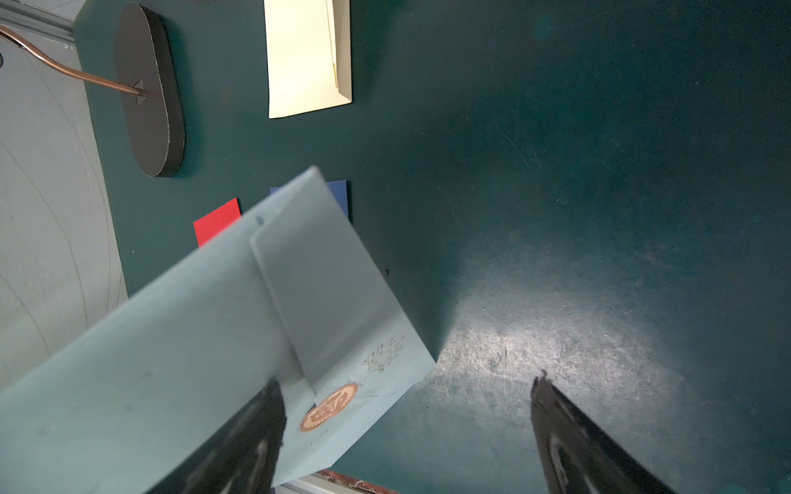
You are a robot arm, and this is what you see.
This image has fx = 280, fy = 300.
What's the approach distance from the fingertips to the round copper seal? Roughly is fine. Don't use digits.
Three centimetres.
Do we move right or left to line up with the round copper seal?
Left.
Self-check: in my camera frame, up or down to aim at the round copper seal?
Down.
